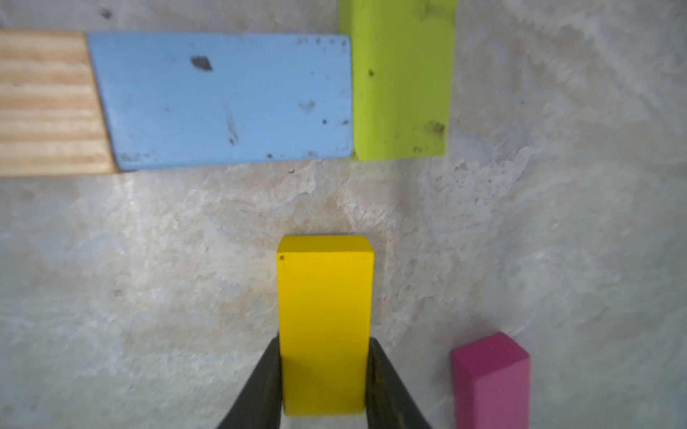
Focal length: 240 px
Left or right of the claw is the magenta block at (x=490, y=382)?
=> right
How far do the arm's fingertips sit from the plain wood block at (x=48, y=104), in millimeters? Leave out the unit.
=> 107
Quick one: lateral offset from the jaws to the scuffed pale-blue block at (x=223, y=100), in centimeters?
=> left: 3
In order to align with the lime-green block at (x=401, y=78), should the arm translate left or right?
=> right
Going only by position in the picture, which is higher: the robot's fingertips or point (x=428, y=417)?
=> The robot's fingertips.
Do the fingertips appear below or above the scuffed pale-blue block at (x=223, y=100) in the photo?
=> Below.
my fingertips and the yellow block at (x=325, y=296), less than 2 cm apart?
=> No.
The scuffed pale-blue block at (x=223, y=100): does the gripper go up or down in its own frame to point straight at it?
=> up
